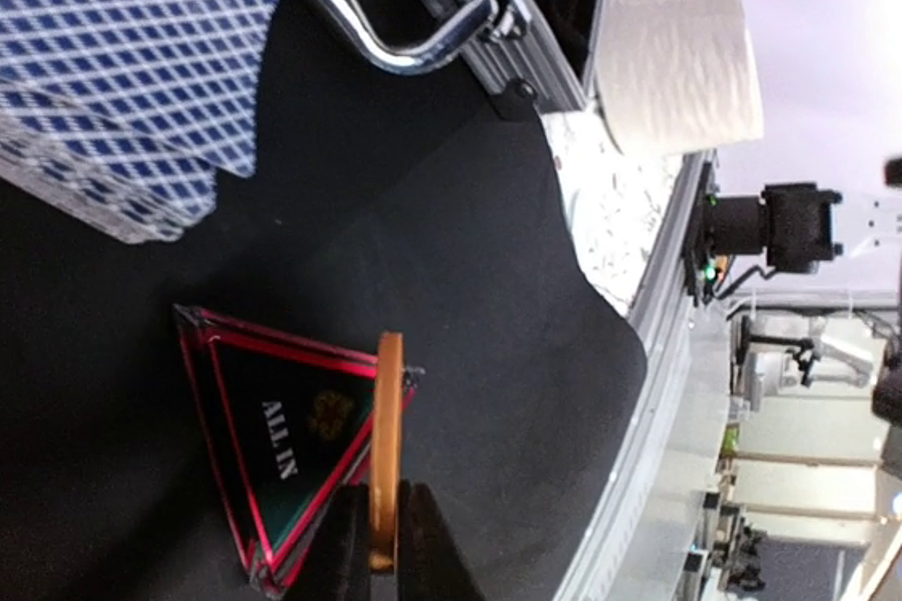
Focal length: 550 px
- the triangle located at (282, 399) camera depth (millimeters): 110
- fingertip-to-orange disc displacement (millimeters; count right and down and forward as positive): 0, -20, -2
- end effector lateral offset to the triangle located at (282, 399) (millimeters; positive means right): -22
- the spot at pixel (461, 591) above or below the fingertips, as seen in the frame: below
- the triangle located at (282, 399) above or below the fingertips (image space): above
